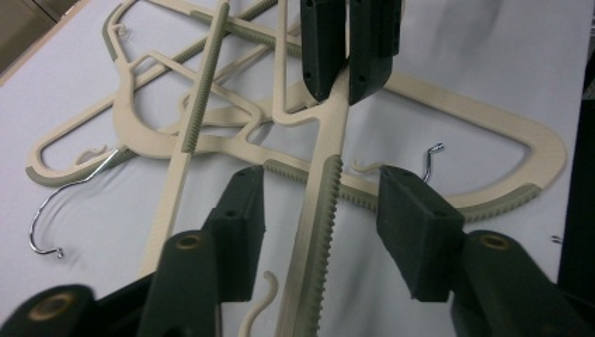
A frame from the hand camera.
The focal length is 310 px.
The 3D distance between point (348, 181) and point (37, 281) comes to 19.9 cm.
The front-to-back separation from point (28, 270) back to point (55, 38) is 16.7 cm.
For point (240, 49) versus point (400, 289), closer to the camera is point (400, 289).
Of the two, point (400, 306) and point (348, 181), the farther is point (348, 181).
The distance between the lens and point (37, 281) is 18.6 cm.
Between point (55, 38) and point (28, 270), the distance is 29.9 cm.
